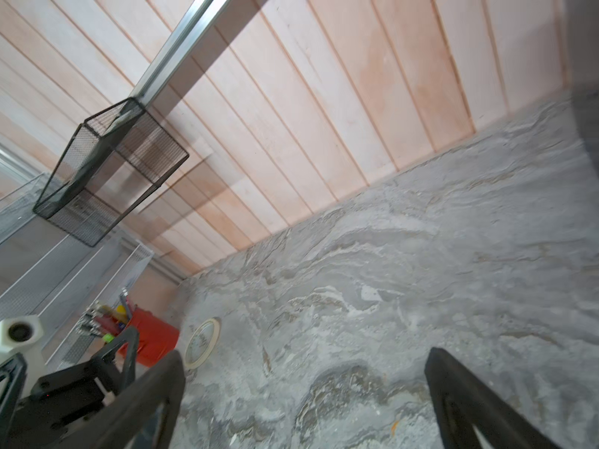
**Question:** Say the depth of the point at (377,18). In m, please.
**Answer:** 0.36

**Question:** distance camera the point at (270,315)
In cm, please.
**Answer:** 46

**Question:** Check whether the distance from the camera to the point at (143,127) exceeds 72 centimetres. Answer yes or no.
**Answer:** No

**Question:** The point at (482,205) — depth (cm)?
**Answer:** 31

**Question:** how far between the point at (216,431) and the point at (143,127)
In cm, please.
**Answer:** 55

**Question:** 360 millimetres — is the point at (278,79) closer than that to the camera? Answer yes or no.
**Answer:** No

